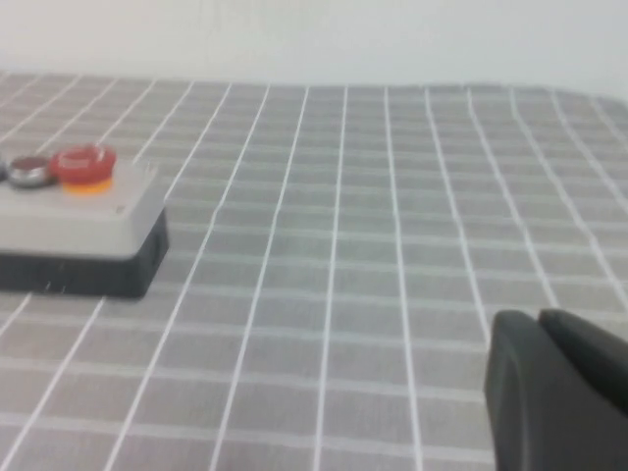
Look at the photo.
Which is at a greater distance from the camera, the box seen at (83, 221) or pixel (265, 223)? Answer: Pixel (265, 223)
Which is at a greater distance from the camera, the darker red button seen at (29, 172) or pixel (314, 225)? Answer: Pixel (314, 225)
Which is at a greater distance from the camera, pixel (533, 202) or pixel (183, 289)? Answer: Pixel (533, 202)
